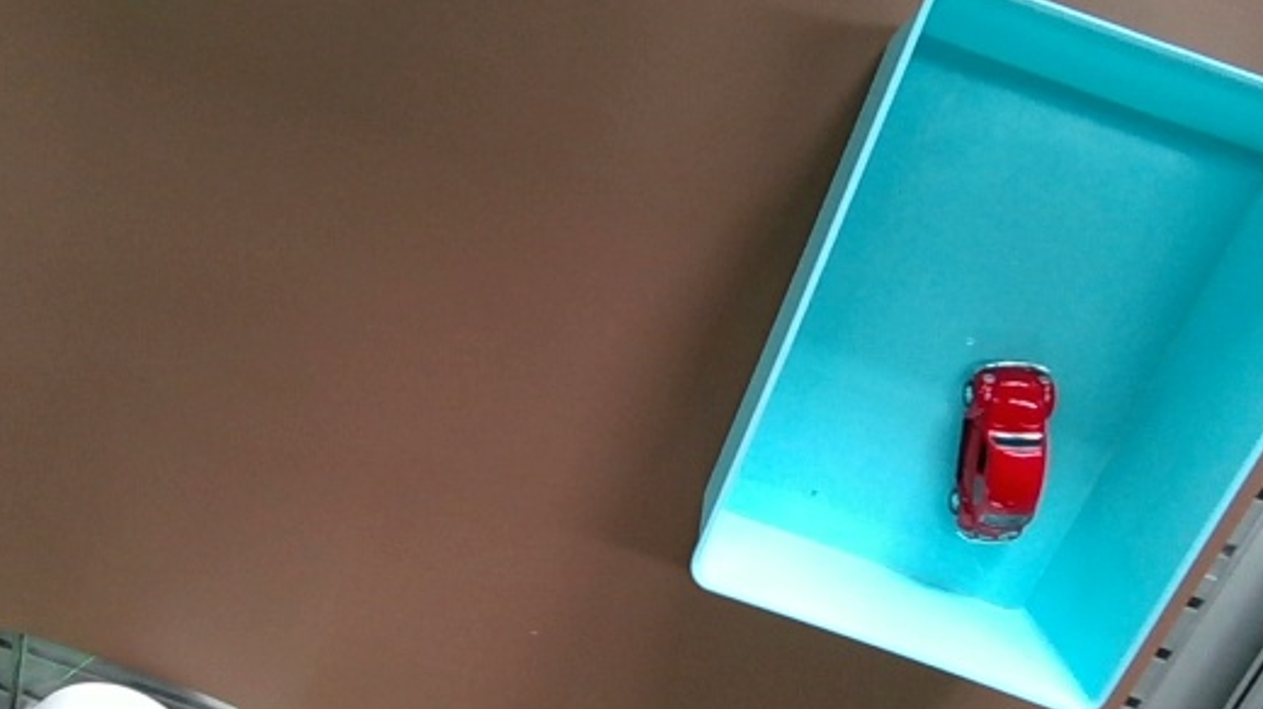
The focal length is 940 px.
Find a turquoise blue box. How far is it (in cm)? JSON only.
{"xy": [1077, 197], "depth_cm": 50.3}
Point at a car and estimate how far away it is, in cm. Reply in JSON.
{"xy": [1011, 394], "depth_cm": 52.1}
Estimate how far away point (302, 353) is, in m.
0.566
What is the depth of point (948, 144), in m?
0.499
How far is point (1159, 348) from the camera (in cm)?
52.4
